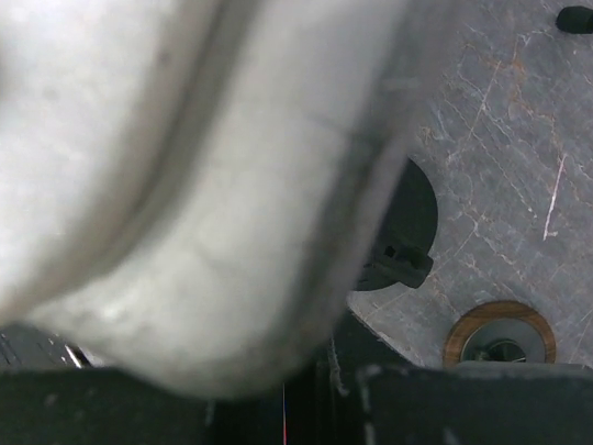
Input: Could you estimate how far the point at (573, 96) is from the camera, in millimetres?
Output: 356 millimetres
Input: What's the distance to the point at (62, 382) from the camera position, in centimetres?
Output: 3.4 centimetres
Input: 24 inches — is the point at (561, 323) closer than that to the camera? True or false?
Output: true
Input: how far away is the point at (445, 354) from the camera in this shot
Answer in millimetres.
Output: 386 millimetres
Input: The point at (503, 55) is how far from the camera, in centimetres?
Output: 35.1 centimetres
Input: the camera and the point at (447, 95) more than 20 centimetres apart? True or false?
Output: true
